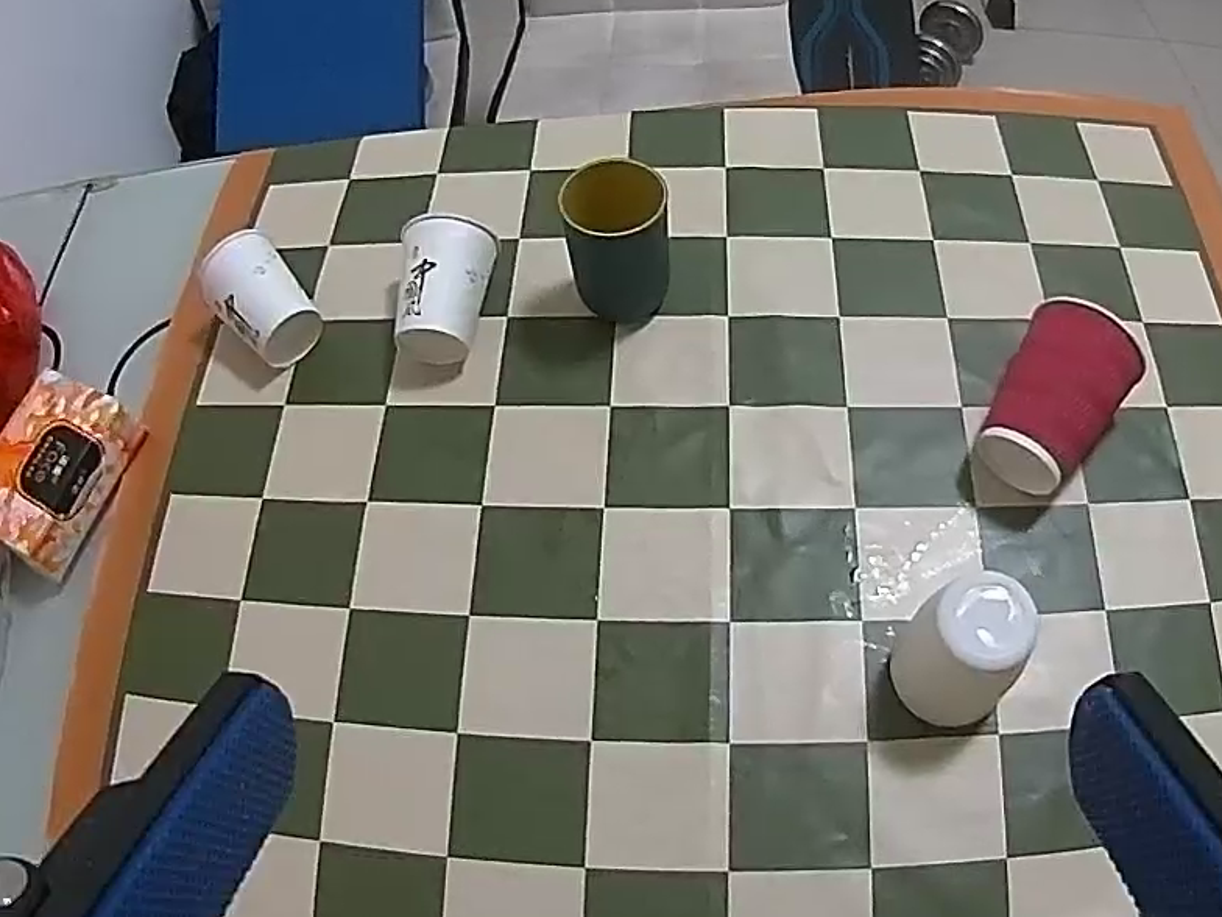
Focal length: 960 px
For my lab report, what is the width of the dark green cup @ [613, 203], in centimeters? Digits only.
6.3

